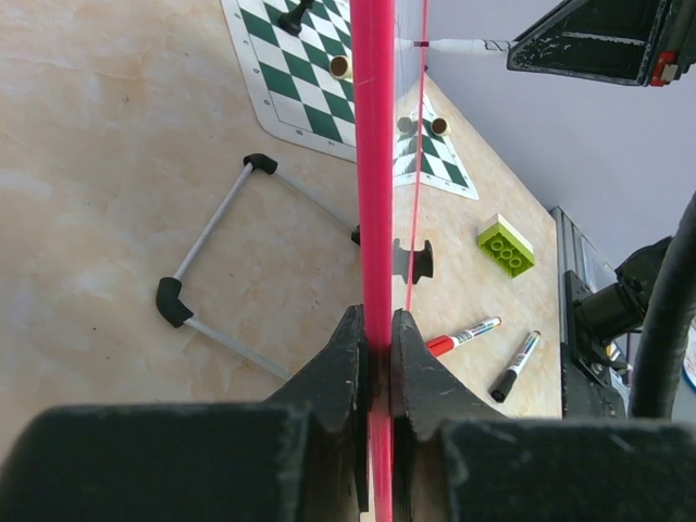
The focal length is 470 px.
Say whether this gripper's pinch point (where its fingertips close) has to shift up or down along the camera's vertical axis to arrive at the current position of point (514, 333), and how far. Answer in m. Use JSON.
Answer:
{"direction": "down", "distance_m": 0.055}

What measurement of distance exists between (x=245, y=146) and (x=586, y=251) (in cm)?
68.8

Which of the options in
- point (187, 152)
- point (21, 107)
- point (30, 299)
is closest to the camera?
point (30, 299)

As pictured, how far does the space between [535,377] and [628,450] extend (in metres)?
0.46

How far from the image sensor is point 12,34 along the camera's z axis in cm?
26.4

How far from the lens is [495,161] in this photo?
74.2 centimetres

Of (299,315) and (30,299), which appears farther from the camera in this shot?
(299,315)

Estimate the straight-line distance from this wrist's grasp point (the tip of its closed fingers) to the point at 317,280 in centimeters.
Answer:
17.3

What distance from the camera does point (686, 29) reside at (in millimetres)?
246

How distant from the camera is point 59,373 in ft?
0.63

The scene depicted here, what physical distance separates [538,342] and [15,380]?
45.8cm

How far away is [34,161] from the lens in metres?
0.23

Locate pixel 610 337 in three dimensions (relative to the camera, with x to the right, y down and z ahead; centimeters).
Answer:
(33.3, 9.7, 57.1)

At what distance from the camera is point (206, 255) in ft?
0.89

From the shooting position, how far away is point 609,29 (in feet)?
0.88

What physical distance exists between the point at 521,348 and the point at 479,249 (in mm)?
122

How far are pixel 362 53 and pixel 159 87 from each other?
0.29m

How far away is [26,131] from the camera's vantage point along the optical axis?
23.9cm

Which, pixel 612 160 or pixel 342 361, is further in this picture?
pixel 612 160

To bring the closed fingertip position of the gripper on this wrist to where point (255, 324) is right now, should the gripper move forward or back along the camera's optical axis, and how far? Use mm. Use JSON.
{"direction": "forward", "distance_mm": 118}

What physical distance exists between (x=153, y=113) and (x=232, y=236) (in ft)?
0.31

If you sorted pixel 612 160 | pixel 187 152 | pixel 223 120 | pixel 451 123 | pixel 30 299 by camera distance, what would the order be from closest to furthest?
pixel 30 299, pixel 187 152, pixel 223 120, pixel 451 123, pixel 612 160

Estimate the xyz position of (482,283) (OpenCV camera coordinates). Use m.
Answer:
(0.142, 0.023, 0.485)

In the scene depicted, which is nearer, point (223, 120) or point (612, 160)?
point (223, 120)

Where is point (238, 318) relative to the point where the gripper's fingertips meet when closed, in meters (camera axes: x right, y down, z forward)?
(-0.069, 0.012, 0.114)

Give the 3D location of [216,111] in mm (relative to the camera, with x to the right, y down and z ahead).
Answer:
(-94, -108, 345)

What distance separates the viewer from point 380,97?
2.96 inches
